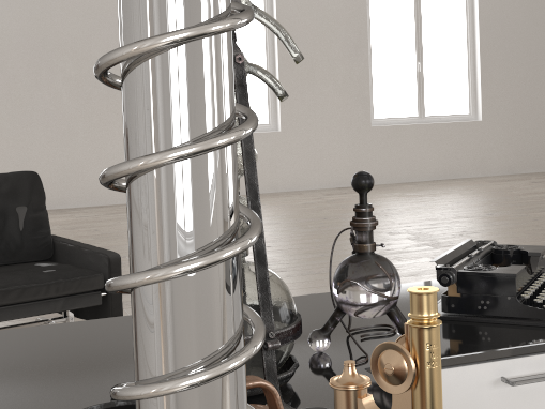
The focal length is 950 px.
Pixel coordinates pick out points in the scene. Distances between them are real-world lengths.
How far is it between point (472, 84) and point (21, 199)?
9.83 meters

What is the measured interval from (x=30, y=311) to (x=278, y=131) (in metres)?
8.66

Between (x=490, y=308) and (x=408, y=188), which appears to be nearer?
(x=490, y=308)

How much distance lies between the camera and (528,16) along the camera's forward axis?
13.9 metres

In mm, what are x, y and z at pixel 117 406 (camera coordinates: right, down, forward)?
(-100, 130, 629)

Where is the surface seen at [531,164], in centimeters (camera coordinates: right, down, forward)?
(390, -61, 1413)

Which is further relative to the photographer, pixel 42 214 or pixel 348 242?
pixel 348 242

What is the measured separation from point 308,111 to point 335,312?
11378 mm

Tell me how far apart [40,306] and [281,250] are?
152 inches

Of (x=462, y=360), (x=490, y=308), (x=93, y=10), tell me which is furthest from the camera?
(x=93, y=10)

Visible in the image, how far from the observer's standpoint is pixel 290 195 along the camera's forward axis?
12419 mm

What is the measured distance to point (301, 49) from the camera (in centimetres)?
1280

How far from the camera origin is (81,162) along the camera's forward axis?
12.0 m

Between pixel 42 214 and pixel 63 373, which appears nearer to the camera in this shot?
pixel 63 373

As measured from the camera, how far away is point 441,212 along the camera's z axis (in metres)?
10.1

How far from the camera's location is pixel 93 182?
12.1 m

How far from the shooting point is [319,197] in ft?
39.5

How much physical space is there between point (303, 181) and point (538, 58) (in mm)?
4144

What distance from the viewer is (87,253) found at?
487 cm

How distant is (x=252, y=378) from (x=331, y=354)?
108 cm

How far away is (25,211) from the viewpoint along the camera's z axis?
517 cm

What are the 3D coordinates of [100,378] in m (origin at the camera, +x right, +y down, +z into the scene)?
(-0.28, 0.28, 1.57)

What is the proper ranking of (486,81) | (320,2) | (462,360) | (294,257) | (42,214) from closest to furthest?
(462,360), (42,214), (294,257), (320,2), (486,81)
